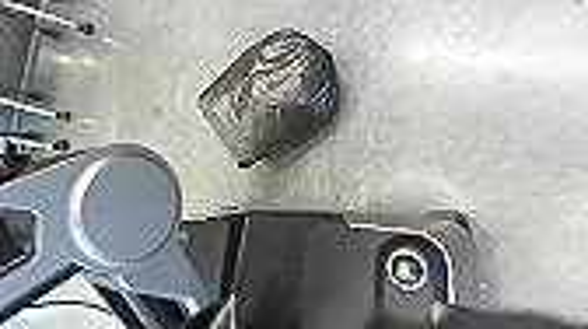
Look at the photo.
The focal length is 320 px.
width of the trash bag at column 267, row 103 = 32.7 cm.
